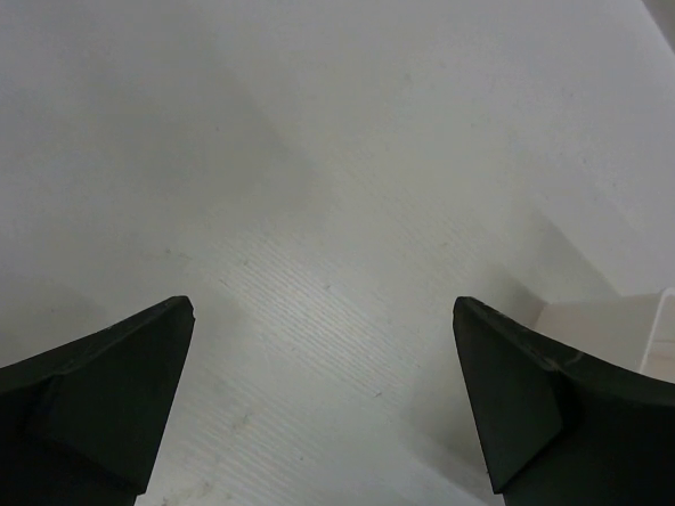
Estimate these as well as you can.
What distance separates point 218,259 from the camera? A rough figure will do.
About 234 millimetres
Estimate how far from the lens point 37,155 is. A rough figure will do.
About 201 millimetres
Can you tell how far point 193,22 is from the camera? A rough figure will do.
About 238 millimetres
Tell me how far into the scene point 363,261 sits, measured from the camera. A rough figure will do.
About 273 millimetres
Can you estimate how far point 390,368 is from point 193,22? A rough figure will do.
About 227 millimetres
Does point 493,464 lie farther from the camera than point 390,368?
Nope
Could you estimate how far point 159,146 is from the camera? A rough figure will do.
About 225 millimetres
